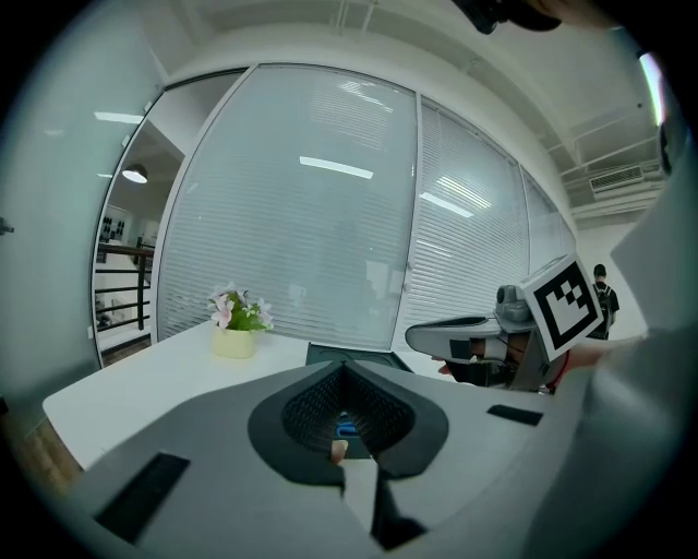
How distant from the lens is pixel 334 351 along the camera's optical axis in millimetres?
414

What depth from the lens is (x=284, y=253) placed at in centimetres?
61.4

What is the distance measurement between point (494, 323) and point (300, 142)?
90.4 centimetres

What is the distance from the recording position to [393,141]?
26.87 inches

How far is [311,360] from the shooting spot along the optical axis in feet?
1.130

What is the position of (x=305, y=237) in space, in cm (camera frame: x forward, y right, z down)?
(62.6, -16.8, -16.9)

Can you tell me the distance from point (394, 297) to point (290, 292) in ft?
1.409

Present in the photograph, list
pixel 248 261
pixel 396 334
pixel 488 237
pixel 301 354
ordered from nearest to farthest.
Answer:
pixel 301 354, pixel 248 261, pixel 396 334, pixel 488 237

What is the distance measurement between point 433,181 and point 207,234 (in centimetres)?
109.4

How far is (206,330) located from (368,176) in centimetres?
89.2

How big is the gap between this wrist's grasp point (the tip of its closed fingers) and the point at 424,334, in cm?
8.9

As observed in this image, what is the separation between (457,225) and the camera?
750 millimetres

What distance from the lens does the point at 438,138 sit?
0.742 meters

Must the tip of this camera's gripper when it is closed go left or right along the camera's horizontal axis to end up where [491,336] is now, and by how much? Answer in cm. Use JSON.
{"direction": "right", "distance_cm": 12.0}

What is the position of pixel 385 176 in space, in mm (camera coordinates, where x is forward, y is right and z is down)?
(676, 171, -480)

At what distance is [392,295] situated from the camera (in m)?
0.688

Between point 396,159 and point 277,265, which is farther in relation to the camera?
point 396,159

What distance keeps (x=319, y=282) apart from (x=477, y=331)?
0.567 metres

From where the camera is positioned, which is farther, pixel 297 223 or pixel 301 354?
pixel 297 223

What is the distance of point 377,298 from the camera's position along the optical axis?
0.679m

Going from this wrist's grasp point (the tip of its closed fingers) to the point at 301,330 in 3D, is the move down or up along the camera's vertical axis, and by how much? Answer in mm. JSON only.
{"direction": "down", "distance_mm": 148}

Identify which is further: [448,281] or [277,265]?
[448,281]

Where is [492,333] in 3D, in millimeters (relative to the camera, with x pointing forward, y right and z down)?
(116, 129, 48)

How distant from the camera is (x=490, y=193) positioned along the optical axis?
810mm

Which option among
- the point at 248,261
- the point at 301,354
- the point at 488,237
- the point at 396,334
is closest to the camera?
the point at 301,354

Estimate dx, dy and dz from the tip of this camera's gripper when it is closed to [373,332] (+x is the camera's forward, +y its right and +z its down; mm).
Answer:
(570, 99, 170)

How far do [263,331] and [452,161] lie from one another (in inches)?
52.37
